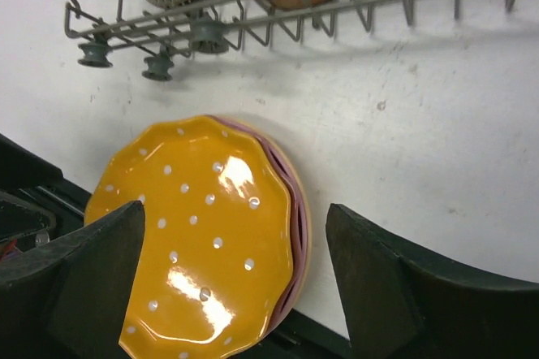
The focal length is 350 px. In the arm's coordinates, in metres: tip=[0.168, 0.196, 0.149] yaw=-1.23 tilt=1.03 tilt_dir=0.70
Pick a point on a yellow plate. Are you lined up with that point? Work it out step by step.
Yellow plate: at (214, 270)
Spot straight below the gripper: (332, 196)
Gap right in the picture ≈ -0.078 m
Gap up in the picture ≈ -0.055 m
Picture right, in the arm's axes = (cos(yaw), sin(yaw)) = (cos(-1.23), sin(-1.23)) = (0.334, -0.942)
Picture up, in the arm's axes = (-sin(yaw), cos(yaw)) = (0.942, 0.334)
Move = gap right × picture right + gap up × picture up = -0.078 × (0.334, -0.942) + (-0.055) × (0.942, 0.334) = (-0.078, 0.055) m
Target = tip + move = (0.168, 0.196) + (-0.078, 0.055) = (0.090, 0.251) m
Distance to move = √((-0.078)² + 0.055²) = 0.095 m
Lined up (within 0.02 m)? 0.095 ≥ 0.02, so no
